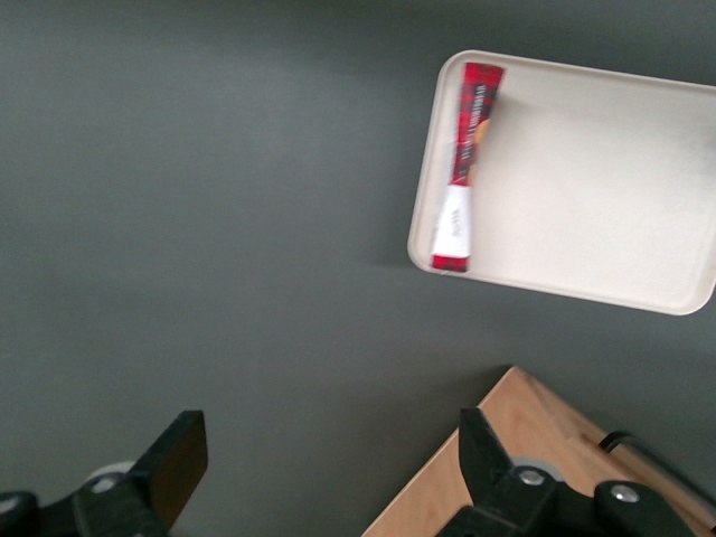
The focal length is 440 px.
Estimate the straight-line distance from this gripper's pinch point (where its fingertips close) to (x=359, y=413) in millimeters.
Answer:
476

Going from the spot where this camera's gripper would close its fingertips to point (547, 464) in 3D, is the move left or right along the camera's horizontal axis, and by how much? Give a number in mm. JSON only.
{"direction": "right", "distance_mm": 182}

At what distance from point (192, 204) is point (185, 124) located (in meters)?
0.102

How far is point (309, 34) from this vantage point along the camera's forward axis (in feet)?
1.712

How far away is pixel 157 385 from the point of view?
2.100ft

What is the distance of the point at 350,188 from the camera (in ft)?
1.819

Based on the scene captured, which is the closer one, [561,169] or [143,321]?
[561,169]

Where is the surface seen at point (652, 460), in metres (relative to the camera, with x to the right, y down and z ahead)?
(0.298, 0.190, 0.441)

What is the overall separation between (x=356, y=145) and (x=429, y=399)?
35.5 centimetres

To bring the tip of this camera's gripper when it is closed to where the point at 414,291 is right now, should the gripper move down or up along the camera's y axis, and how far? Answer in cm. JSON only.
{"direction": "up", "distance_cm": 3.0}

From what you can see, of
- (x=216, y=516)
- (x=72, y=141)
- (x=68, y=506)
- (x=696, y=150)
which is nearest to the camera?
(x=68, y=506)

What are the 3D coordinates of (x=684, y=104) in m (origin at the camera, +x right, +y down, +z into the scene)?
(0.373, -0.196, 0.499)

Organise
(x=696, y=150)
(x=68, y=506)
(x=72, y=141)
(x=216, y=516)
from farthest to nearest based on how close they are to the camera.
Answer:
(x=216, y=516) > (x=72, y=141) > (x=696, y=150) > (x=68, y=506)

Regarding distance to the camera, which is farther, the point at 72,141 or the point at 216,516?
the point at 216,516

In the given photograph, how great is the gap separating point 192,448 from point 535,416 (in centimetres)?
41.3

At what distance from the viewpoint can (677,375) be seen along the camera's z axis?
22.17 inches

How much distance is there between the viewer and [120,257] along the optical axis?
0.605m

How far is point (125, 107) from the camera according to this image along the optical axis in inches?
22.08

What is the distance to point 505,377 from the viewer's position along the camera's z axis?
574mm

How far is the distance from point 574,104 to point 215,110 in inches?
17.32

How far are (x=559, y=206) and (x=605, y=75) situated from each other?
0.156 meters

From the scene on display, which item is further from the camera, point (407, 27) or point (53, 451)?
point (53, 451)

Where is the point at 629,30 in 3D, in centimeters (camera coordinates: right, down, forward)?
(30.4, -27.7, 49.0)

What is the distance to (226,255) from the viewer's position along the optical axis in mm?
589

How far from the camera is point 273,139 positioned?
1.808 ft

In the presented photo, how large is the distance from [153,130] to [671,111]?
0.635 meters

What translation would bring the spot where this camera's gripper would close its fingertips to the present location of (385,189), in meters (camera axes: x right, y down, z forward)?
(0.043, -0.160, 0.387)
